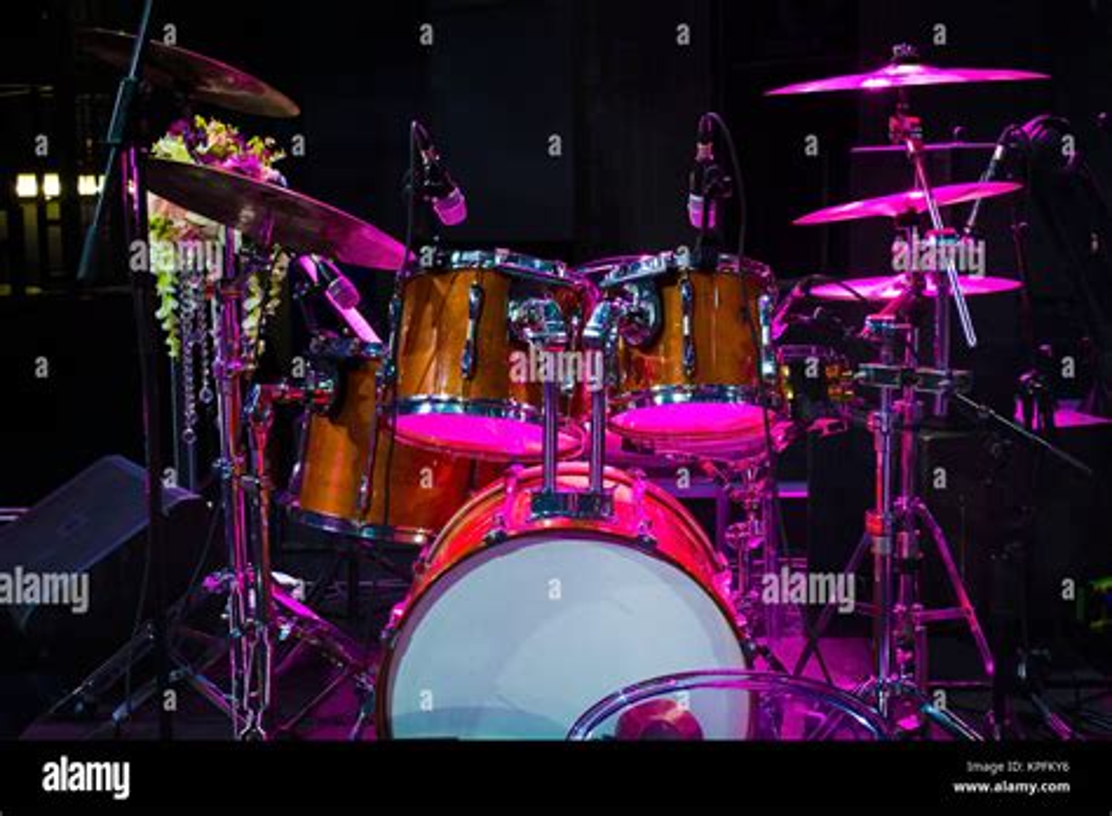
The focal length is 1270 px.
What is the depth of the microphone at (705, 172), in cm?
301.4
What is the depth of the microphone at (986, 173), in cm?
306.6
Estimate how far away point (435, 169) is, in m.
3.061
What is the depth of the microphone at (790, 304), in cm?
313.1
